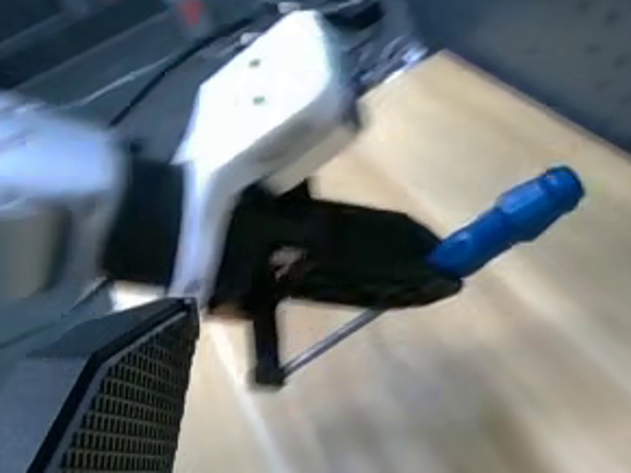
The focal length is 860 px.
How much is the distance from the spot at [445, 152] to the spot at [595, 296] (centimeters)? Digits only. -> 18.0
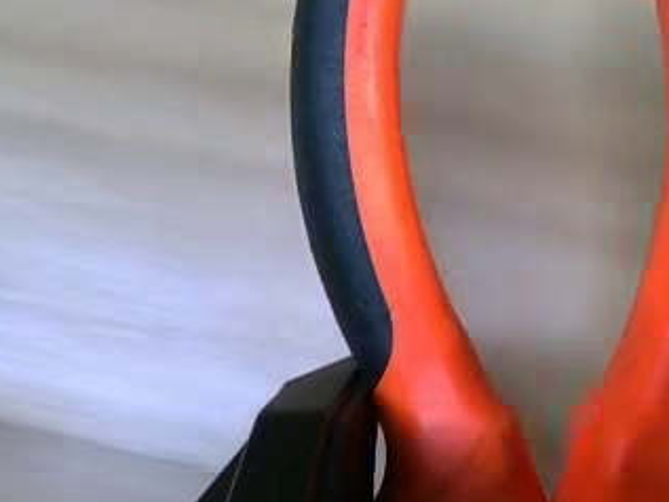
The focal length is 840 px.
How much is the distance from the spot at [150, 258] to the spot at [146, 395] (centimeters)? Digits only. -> 2.3
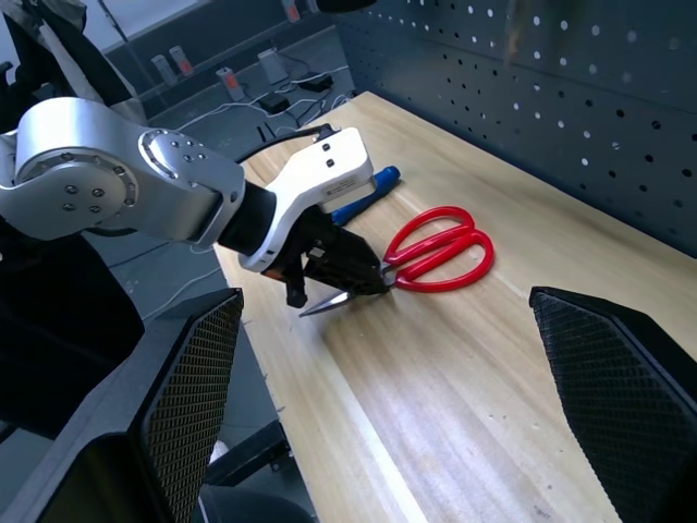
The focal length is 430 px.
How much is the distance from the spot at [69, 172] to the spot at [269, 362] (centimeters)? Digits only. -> 19.8
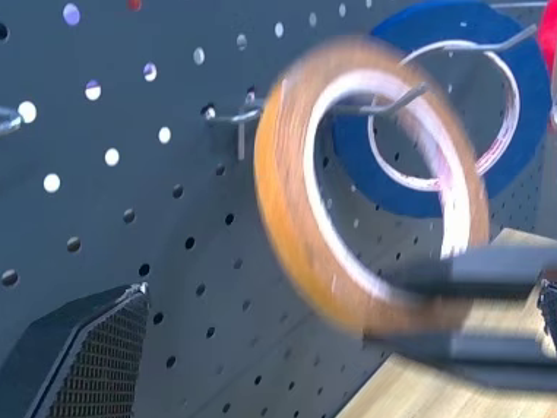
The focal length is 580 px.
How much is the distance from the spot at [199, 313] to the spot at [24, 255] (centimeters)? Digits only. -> 8.7
